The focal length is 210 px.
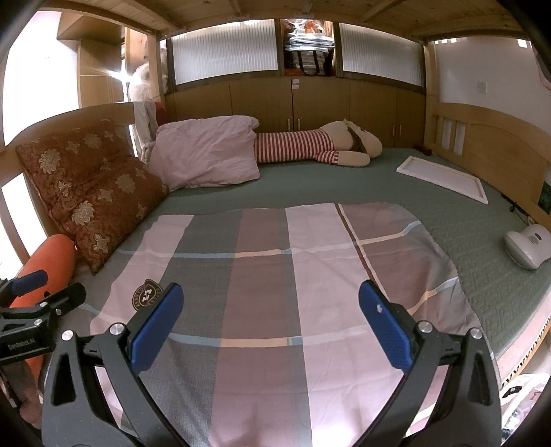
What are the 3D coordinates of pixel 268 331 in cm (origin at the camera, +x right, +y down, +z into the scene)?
(-0.7, 16.5, 29.3)

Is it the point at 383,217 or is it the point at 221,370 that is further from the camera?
the point at 383,217

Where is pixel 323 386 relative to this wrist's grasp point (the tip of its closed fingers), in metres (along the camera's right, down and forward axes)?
(0.064, 0.175, 0.079)

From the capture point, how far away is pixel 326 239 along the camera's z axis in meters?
0.473

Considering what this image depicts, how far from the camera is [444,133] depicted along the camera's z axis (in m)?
1.021

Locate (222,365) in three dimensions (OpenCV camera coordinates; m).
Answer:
(-0.071, 0.200, 0.243)

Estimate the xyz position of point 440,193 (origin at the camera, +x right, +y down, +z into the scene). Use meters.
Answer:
(0.677, -0.124, 0.655)

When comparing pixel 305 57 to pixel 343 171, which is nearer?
pixel 343 171

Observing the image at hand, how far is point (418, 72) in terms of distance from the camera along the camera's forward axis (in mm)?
1005

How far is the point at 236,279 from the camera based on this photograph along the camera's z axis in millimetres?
390

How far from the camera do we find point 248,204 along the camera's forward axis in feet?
2.140

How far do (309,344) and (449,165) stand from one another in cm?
134.7

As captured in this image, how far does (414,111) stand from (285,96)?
0.967 m

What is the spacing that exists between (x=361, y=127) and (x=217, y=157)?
99.7cm

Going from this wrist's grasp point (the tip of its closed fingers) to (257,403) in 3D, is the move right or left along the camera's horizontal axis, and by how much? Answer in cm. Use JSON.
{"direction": "left", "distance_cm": 2.1}

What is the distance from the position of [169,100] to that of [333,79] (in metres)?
1.072

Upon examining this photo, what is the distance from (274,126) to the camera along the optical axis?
1.234m

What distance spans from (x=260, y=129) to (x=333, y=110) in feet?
1.601

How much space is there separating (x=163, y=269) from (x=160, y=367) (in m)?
0.234

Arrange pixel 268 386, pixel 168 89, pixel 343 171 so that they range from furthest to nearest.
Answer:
pixel 168 89 > pixel 343 171 > pixel 268 386

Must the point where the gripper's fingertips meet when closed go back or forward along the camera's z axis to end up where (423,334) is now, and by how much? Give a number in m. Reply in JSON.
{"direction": "back", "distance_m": 0.072}

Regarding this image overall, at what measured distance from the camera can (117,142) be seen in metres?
0.571

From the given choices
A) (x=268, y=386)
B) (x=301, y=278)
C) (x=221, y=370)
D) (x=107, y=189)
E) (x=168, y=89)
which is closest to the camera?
(x=268, y=386)

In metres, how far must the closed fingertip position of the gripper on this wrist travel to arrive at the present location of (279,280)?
0.263

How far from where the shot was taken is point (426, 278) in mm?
325

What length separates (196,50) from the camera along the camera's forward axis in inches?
38.95

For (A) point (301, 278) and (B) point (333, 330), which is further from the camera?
(A) point (301, 278)
